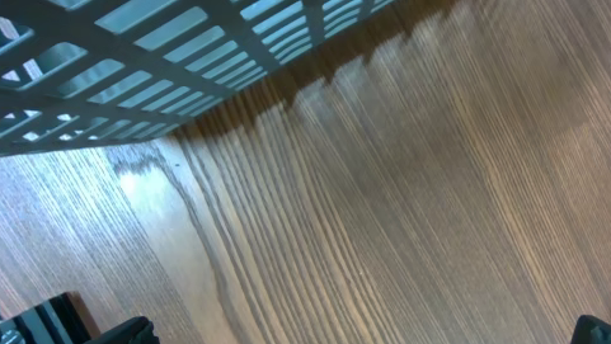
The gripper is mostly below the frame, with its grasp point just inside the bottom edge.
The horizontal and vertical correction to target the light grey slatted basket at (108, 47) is 0.09 m to the left and 0.06 m up.
